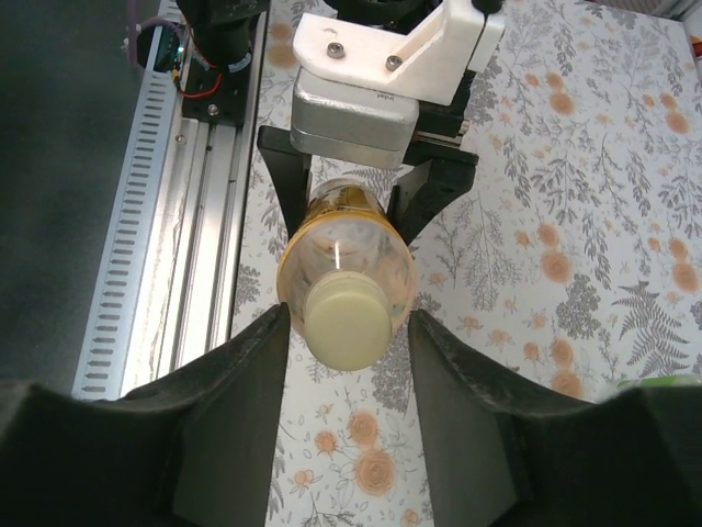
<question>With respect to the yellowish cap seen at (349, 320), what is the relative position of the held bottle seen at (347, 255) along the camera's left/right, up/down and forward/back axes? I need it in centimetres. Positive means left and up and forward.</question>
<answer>(0.1, 2.2, 2.5)</answer>
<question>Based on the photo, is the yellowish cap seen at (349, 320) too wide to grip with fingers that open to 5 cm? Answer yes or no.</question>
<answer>no</answer>
